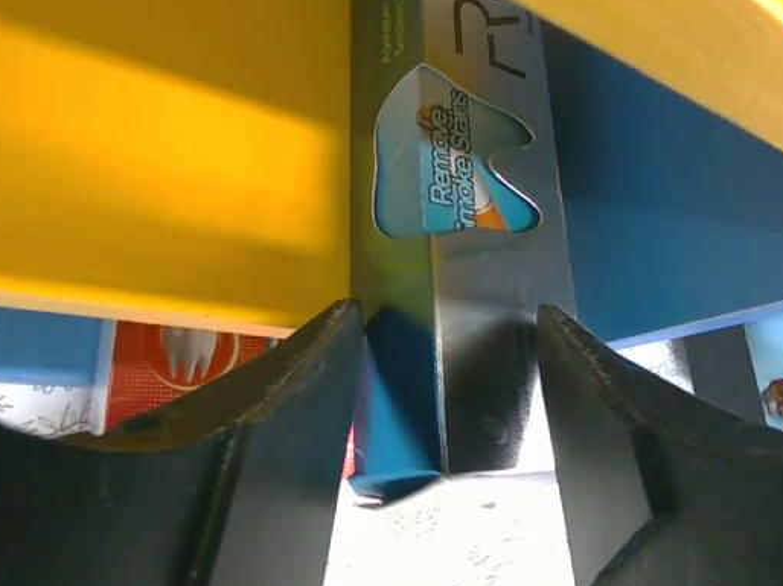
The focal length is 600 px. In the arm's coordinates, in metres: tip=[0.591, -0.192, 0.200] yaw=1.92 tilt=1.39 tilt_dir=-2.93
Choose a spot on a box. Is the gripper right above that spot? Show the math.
Box: pixel (459, 230)
Going straight down, the gripper lands at: (447, 316)
Gap right in the picture ≈ -0.007 m, ignoring height (the point only appears right of the landing spot because of the viewpoint)
Gap up in the picture ≈ 0.016 m
Picture right, in the arm's axes = (cos(yaw), sin(yaw)) = (cos(1.92), sin(1.92)) = (-0.342, 0.940)
Picture up, in the arm's axes = (-sin(yaw), cos(yaw)) = (-0.940, -0.342)
Move = gap right * picture right + gap up * picture up = -0.007 * (-0.342, 0.940) + 0.016 * (-0.940, -0.342) = (-0.013, -0.012) m
Target = tip + move = (0.591, -0.192) + (-0.013, -0.012) = (0.578, -0.204) m
Distance to move = sqrt((-0.013)^2 + (-0.012)^2) = 0.018 m
Lined up (within 0.02 m)? 0.018 < 0.02, so yes
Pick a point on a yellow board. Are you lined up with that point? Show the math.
Yellow board: pixel (165, 11)
Going straight down, the gripper lands at: (447, 316)
Gap right in the picture ≈ -0.078 m
Gap up in the picture ≈ 0.076 m
Picture right, in the arm's axes = (cos(yaw), sin(yaw)) = (cos(1.92), sin(1.92)) = (-0.342, 0.940)
Picture up, in the arm's axes = (-sin(yaw), cos(yaw)) = (-0.940, -0.342)
Move = gap right * picture right + gap up * picture up = -0.078 * (-0.342, 0.940) + 0.076 * (-0.940, -0.342) = (-0.045, -0.099) m
Target = tip + move = (0.591, -0.192) + (-0.045, -0.099) = (0.546, -0.291) m
Distance to move = sqrt((-0.045)^2 + (-0.099)^2) = 0.109 m
Lined up (within 0.02 m)? 0.109 >= 0.02, so no
